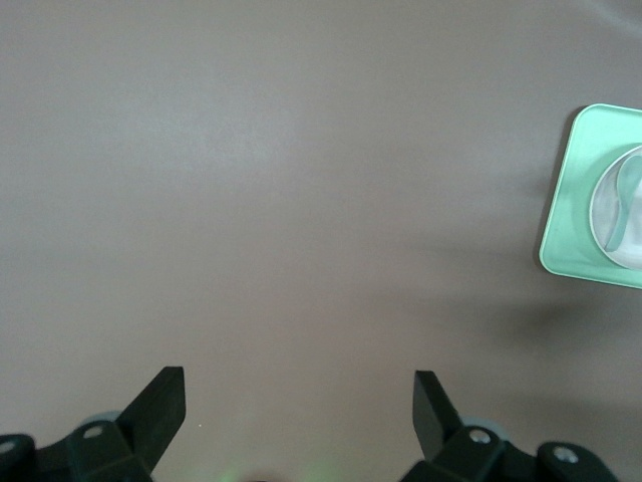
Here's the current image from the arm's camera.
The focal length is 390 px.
Seen from the camera, the tray @ (567, 215) lies at a depth of 60 centimeters.
Seen from the camera, the spot at (178, 93) lies at a depth of 58 centimeters.
Seen from the camera, the spot at (113, 273) lies at a depth of 63 centimeters.
Seen from the camera, the spot at (600, 320) lies at a depth of 62 centimeters.
Seen from the camera, the spot at (197, 337) lies at a depth of 64 centimeters.
Seen from the camera, the spot at (610, 318) lies at a depth of 62 centimeters.
From the viewpoint of this photo, the spot at (53, 422) is 67 centimeters away.
The depth of the spot at (375, 111) is 58 centimeters.
